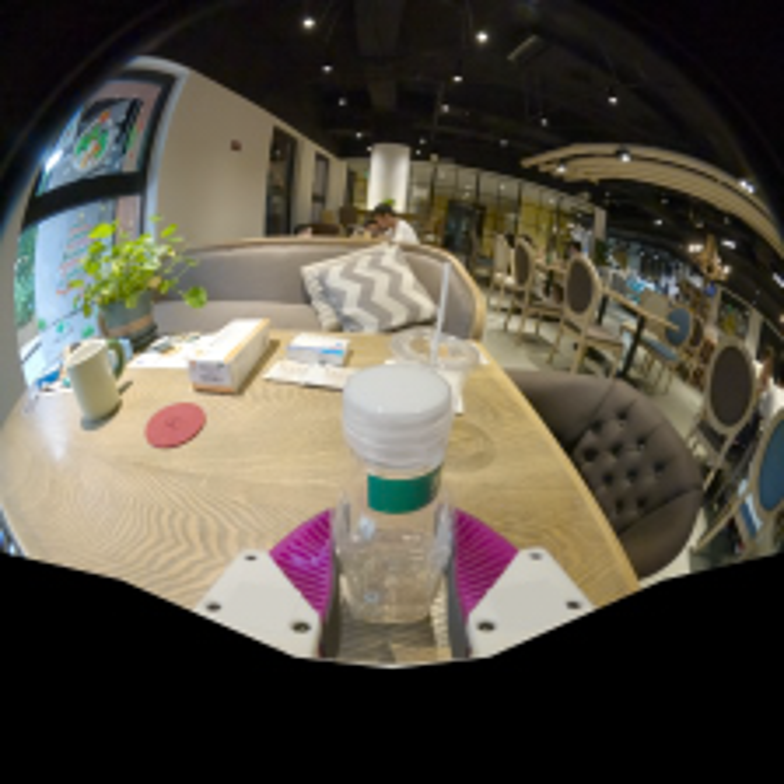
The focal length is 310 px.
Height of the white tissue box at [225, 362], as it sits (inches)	2
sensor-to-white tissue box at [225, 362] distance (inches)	14
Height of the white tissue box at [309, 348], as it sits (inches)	1
